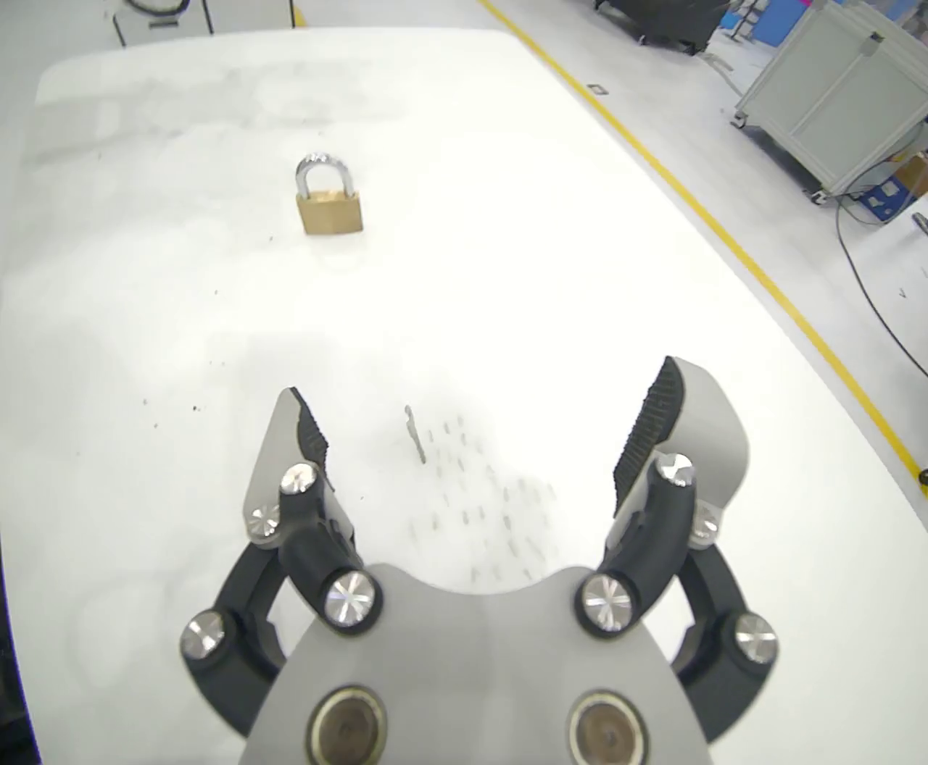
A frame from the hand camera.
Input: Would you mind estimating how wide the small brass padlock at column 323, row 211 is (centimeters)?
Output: Best guess: 4 centimeters.
